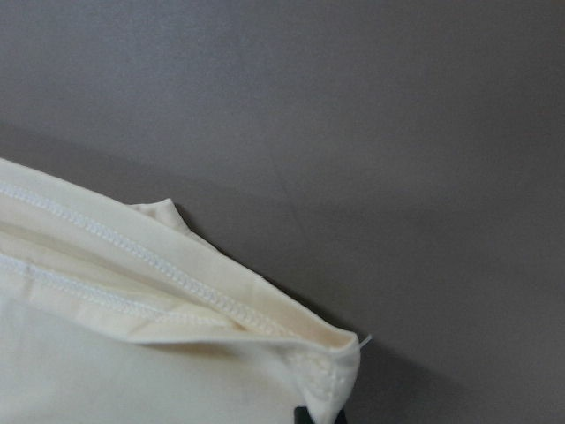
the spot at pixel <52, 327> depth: 20.2 centimeters.
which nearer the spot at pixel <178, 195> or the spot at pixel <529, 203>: The spot at pixel <529, 203>.
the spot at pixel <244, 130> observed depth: 18.8 centimeters.
